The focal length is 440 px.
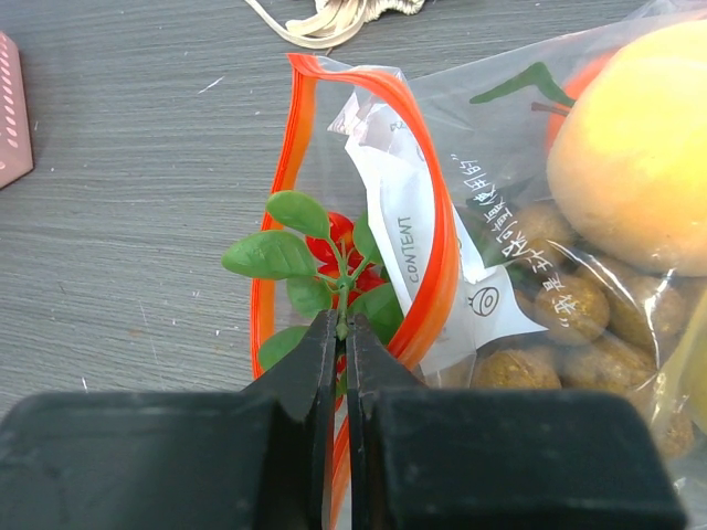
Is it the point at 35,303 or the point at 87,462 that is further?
the point at 35,303

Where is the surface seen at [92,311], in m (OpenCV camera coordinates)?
(-0.181, 0.030, 0.306)

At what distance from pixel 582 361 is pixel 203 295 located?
22.1 cm

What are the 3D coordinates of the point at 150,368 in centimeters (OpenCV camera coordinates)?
(-12.6, 6.3, 27.6)

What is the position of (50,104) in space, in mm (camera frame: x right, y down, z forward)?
(-286, -159, 412)

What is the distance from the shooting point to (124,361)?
28.3cm

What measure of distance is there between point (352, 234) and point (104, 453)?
0.463 ft

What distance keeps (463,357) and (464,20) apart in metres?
0.262

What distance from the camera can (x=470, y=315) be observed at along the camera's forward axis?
0.542ft

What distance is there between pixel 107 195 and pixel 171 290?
0.115m

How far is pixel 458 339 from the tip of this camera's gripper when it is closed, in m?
0.048

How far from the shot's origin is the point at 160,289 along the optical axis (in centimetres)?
29.6

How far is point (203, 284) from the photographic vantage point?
0.946 feet

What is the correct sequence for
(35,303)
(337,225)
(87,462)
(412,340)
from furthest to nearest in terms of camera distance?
(35,303)
(337,225)
(412,340)
(87,462)

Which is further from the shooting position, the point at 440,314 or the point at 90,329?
the point at 90,329

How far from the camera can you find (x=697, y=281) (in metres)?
0.152

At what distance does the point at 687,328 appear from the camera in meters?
0.155

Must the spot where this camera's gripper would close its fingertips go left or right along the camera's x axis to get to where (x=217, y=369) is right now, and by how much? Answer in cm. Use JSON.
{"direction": "left", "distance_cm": 7.7}

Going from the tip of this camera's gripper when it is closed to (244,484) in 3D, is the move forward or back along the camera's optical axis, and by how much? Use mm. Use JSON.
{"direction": "back", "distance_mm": 114}

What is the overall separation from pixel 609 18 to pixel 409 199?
0.772 feet

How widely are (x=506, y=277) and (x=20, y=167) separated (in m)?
0.413

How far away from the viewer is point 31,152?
1.274ft

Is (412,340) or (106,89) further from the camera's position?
(106,89)

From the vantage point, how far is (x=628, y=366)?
16.0cm

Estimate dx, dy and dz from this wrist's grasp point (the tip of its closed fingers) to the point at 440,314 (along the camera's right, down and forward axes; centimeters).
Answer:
(3.4, -0.3, 0.0)

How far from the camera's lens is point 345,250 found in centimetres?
17.0

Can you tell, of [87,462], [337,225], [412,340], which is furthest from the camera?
[337,225]
